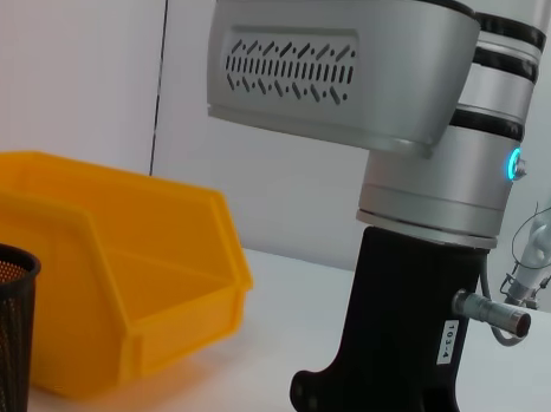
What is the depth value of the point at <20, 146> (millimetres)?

679 millimetres

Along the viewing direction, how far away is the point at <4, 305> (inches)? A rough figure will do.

12 inches

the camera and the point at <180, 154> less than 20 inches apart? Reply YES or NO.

NO

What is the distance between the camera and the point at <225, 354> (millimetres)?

534 millimetres

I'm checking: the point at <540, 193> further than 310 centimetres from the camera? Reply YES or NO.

NO

